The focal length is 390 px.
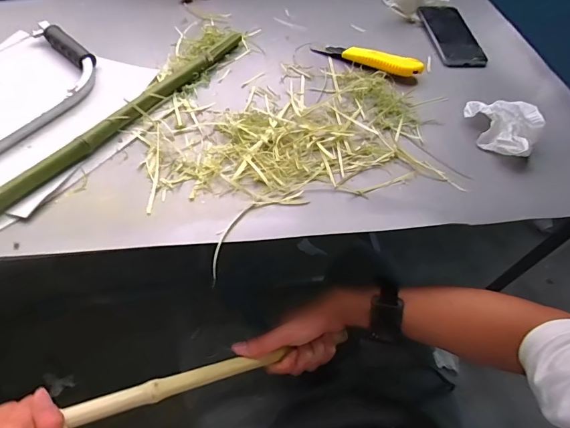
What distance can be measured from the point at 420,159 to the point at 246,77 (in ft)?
0.895

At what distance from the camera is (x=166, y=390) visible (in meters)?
0.405

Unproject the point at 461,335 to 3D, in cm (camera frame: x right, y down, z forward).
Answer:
(19.6, 13.4, 43.1)

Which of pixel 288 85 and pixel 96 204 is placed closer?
pixel 96 204

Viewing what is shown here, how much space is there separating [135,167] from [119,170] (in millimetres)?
18

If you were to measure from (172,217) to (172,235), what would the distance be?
0.026 m

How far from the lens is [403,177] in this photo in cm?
47.7

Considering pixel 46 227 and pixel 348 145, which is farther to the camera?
pixel 348 145

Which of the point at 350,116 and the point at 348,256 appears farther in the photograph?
the point at 348,256

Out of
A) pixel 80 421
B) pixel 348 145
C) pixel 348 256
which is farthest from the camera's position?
pixel 348 256

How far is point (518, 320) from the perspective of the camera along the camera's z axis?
406 millimetres

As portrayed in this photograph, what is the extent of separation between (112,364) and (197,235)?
879mm

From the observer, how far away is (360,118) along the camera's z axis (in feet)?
1.758

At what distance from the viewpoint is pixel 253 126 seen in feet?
1.630

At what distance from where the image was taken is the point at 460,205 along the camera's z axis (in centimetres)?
48.2

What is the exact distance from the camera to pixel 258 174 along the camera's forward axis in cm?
45.2

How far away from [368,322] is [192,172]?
0.907ft

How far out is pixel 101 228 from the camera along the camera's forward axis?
0.400 metres

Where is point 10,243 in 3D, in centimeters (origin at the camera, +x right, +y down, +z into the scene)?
(-26.5, 2.8, 37.6)

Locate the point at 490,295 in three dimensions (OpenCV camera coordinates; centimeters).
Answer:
(22.3, 8.8, 42.4)

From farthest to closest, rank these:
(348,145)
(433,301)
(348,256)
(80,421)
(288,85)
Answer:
(348,256)
(288,85)
(348,145)
(433,301)
(80,421)

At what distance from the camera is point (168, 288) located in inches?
43.50

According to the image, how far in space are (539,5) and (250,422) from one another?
2.366 ft
